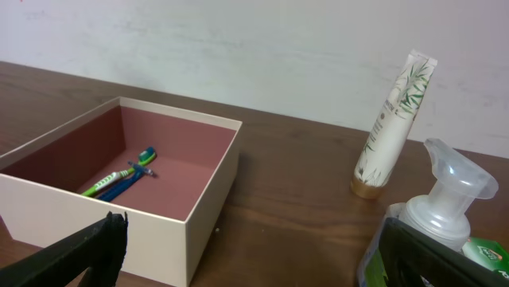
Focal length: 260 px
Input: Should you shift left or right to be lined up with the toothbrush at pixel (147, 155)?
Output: Left.
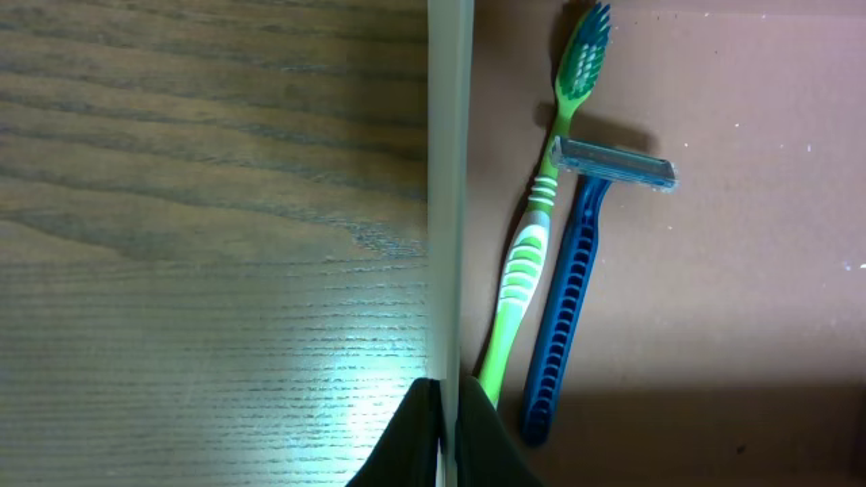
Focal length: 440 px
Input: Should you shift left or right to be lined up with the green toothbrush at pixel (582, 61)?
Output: Right.
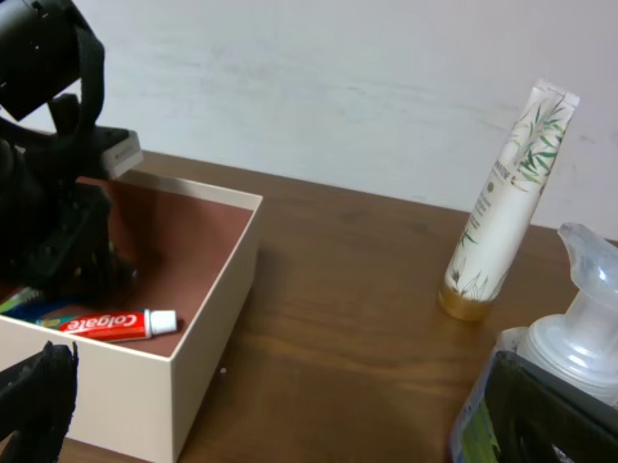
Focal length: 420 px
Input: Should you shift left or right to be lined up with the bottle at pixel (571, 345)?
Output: Right.
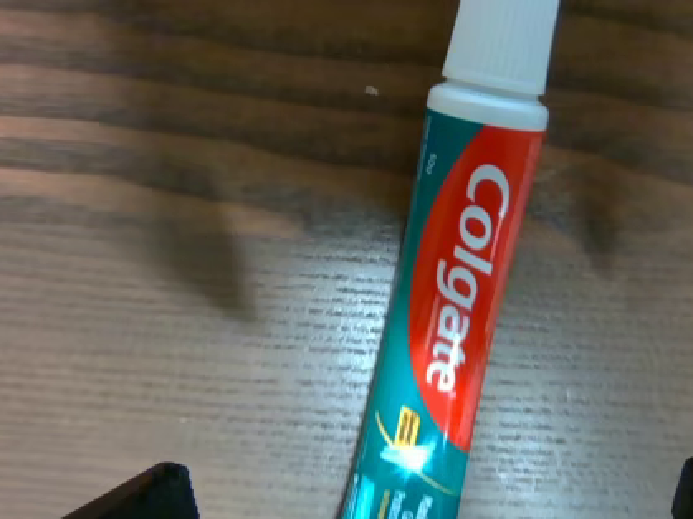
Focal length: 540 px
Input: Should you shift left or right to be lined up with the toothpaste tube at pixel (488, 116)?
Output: Right.
